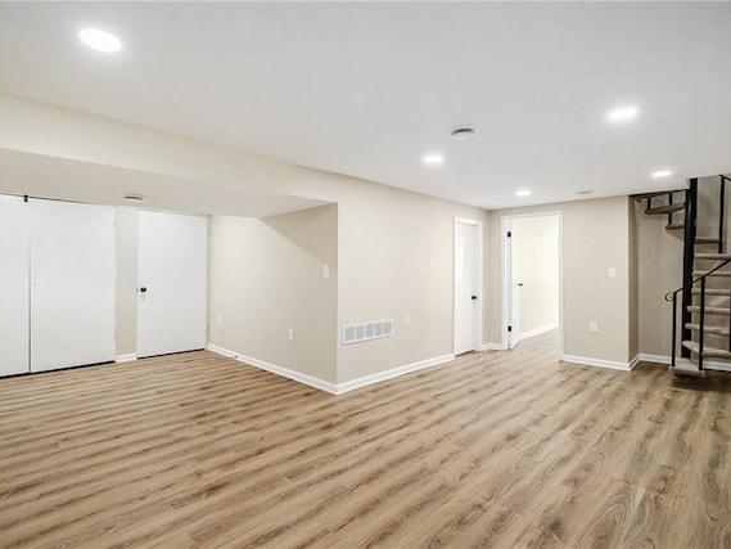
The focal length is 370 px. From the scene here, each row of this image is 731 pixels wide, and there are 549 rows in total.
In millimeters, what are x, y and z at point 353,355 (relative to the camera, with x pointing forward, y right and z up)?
(4162, -132, -904)

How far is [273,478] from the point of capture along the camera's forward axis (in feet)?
7.76

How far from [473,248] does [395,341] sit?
2.47m

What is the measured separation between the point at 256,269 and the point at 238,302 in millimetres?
721

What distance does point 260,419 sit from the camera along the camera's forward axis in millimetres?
3302

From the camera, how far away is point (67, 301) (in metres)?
4.82

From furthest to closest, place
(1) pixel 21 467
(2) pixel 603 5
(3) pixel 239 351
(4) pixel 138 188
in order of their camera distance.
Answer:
(3) pixel 239 351 → (4) pixel 138 188 → (1) pixel 21 467 → (2) pixel 603 5

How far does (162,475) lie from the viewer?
2394mm

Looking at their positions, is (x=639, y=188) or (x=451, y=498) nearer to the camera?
(x=451, y=498)

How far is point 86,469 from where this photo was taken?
2.44m

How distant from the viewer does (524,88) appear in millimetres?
2118

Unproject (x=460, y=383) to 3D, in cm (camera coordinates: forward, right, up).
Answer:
(439, 111, -128)

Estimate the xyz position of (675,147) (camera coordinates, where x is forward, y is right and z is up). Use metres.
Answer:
(3.11, 2.53, 1.04)

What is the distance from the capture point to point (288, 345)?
4.63m

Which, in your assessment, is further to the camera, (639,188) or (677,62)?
(639,188)

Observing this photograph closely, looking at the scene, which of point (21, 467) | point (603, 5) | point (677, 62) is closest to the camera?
point (603, 5)

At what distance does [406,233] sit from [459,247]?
56.5 inches

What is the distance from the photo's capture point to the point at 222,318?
19.3 ft

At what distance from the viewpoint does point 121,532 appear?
1.85m

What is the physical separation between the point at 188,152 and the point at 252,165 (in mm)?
544

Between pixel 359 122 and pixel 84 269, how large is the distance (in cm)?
453

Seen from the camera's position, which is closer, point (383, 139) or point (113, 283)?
point (383, 139)

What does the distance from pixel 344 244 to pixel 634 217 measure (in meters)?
4.17
